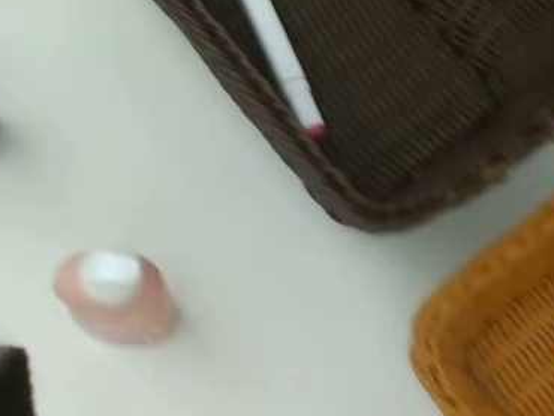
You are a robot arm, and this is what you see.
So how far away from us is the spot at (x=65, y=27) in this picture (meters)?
0.552m
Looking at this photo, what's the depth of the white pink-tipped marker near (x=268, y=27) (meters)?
0.538m
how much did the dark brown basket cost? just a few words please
can't tell from the photo
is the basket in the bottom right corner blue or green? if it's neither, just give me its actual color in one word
orange
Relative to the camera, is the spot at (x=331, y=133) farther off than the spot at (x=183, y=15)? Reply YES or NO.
YES
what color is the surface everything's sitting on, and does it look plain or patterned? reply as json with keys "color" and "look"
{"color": "white", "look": "plain"}
